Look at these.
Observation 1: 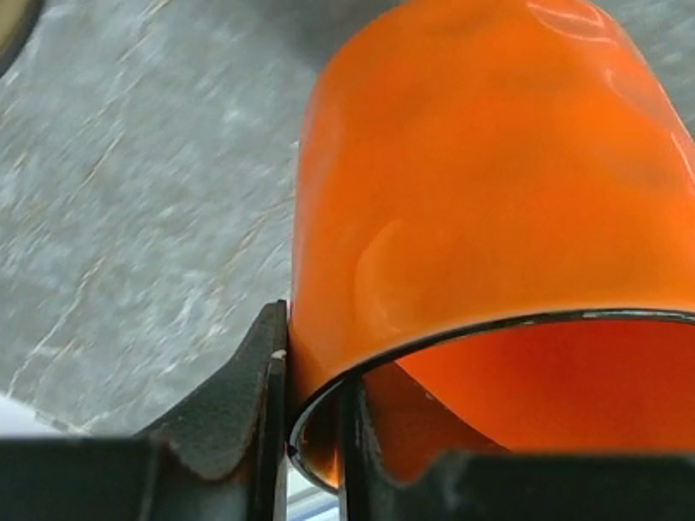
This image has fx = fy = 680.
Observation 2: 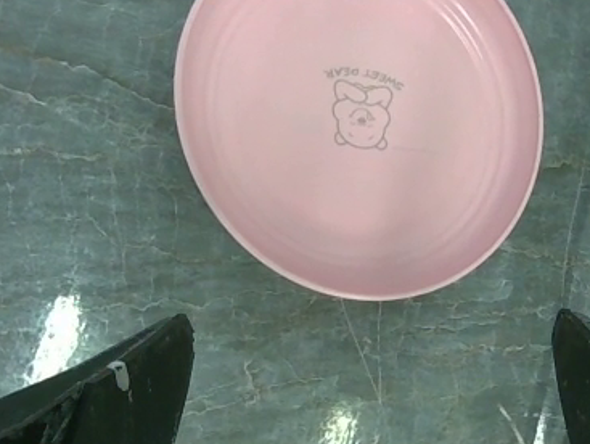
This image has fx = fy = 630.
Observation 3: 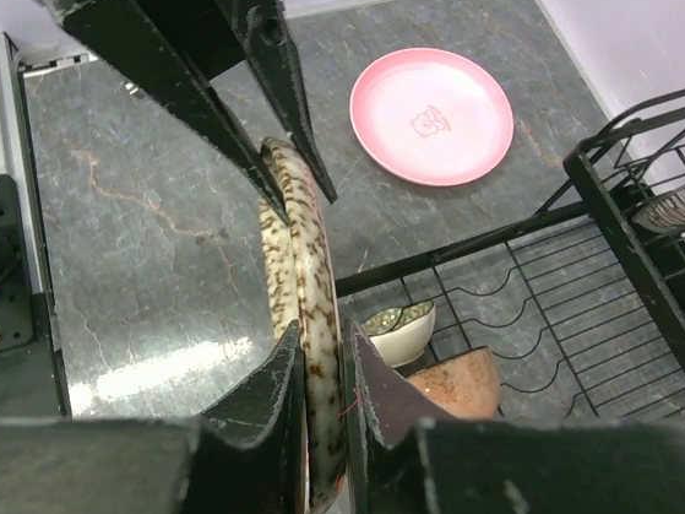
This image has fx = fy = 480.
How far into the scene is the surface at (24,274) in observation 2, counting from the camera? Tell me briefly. About 306 millimetres.
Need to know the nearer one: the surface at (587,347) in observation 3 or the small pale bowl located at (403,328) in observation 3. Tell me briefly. The small pale bowl located at (403,328) in observation 3 is closer to the camera.
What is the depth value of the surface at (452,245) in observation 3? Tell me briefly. I'd say 474 millimetres.
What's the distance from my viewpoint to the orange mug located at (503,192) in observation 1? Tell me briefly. The depth is 97 millimetres.
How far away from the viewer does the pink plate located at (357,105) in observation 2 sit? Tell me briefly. It's roughly 343 millimetres from the lens.
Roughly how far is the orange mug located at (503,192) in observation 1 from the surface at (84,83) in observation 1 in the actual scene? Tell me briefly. They're about 160 millimetres apart.
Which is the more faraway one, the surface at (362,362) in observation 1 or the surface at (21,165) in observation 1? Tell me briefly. The surface at (21,165) in observation 1 is farther.
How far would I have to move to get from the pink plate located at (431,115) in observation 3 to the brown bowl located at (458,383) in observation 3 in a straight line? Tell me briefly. Close to 370 millimetres.
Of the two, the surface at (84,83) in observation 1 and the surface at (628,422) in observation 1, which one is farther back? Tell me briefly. The surface at (84,83) in observation 1 is deeper.
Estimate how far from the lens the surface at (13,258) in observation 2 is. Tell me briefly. 305 millimetres or so.
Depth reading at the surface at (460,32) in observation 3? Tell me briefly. It's roughly 669 millimetres from the lens.
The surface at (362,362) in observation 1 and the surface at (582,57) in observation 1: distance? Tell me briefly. Best guess: 67 millimetres.
